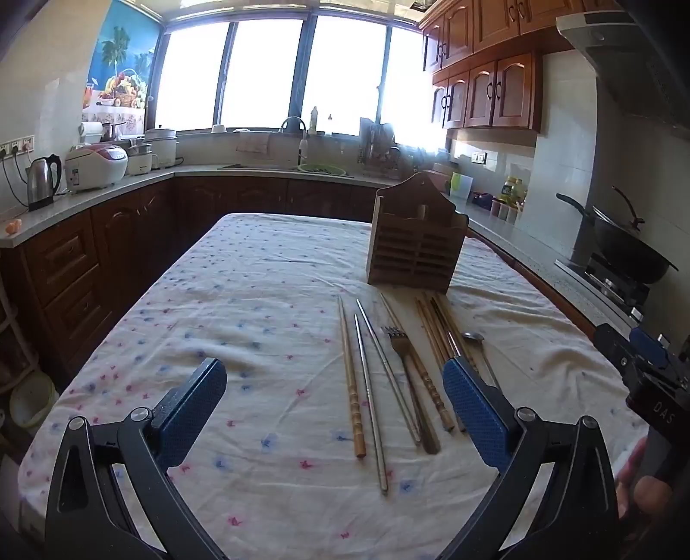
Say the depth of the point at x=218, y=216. 143.7 centimeters.
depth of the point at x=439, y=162 186.9 centimeters.
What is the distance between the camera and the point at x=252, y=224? 63.3 centimeters.
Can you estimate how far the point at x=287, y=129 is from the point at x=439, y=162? 122.1 centimeters.
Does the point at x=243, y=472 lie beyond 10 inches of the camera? No.
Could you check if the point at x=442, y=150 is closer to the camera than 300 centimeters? Yes.
